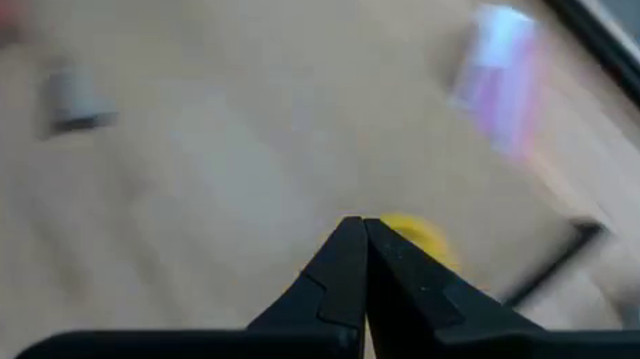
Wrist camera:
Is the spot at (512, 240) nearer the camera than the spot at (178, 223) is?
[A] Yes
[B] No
[A]
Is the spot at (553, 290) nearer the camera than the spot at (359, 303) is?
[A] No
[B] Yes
[A]
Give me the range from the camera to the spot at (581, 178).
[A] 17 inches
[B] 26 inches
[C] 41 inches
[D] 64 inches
[A]
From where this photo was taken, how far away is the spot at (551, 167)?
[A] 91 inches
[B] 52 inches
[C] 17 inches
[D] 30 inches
[C]
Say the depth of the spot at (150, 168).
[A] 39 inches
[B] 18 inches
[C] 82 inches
[B]
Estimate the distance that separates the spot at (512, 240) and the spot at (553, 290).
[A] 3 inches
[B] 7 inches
[B]
